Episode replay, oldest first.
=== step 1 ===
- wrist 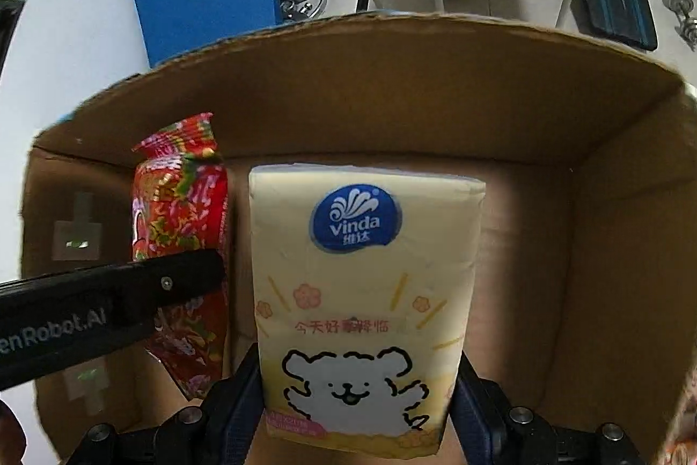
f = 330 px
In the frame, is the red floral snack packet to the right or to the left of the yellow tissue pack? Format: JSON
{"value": "left"}

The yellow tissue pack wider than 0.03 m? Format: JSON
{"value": true}

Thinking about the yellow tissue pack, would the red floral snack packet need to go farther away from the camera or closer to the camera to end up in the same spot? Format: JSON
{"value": "closer"}

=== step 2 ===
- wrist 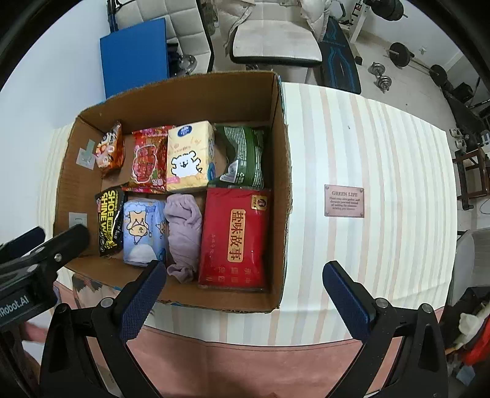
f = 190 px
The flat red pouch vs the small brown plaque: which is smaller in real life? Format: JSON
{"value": "small brown plaque"}

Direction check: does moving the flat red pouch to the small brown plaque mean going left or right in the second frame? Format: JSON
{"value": "right"}

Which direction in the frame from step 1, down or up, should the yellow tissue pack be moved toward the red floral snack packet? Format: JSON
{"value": "up"}

